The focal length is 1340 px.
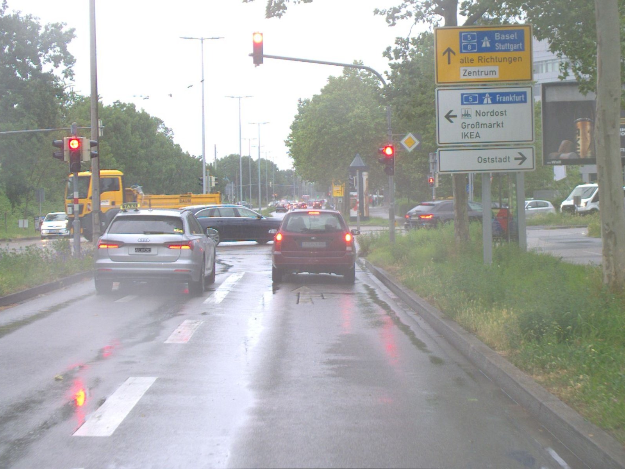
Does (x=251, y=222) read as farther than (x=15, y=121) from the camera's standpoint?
No

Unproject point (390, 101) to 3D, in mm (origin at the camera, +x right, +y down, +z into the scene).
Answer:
(1559, -2664, 26893)

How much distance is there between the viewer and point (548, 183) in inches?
1049

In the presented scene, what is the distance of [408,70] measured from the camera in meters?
26.8

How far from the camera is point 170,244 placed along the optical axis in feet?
73.5

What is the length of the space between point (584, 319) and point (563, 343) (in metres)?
0.45

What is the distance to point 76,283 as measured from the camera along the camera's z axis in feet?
81.3

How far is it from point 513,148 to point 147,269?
8405 mm

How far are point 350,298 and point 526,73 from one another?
18.7 ft

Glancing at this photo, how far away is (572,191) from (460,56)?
3488 millimetres

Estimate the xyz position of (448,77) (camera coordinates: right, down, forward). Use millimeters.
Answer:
(2721, -3117, 26813)

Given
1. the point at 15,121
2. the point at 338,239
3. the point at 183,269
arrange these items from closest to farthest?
the point at 183,269
the point at 338,239
the point at 15,121

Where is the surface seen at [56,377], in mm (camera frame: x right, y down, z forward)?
(-2240, 1240, 11712)

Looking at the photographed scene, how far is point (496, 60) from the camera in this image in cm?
2666

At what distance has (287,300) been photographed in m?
26.9

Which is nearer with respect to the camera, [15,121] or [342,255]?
[342,255]

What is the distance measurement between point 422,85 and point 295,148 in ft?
17.8

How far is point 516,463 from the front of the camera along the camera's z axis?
26772 millimetres

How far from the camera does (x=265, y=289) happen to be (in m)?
27.1

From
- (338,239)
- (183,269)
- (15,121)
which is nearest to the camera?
(183,269)

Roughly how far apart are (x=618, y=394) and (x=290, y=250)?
1700 centimetres

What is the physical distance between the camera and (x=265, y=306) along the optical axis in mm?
27076

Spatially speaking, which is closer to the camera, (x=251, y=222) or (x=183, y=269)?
(x=183, y=269)
